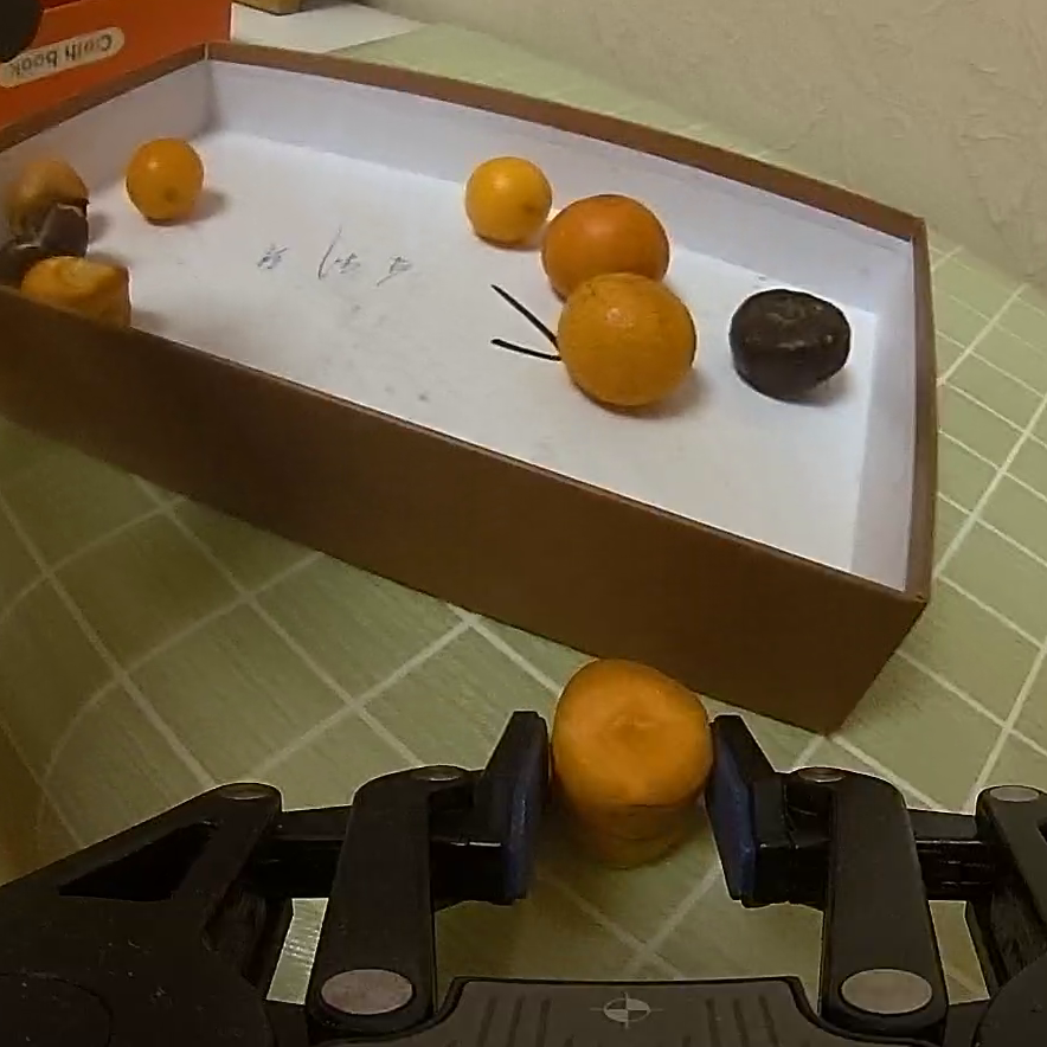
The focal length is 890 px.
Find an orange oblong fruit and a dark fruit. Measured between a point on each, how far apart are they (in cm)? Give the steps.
Orange oblong fruit: pixel (624, 333), depth ≈ 23.7 cm
Dark fruit: pixel (789, 338), depth ≈ 26.7 cm
Difference across the image ≈ 5.1 cm
Depth difference = 26.7 - 23.7 = 3.0 cm
Distance = √(difference across the image² + depth difference²) = √(5.1² + 3.0²) = 5.9 cm
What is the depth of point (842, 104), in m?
0.447
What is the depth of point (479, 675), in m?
0.181
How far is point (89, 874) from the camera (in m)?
0.067
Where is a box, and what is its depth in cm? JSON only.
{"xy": [730, 567], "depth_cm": 16.4}
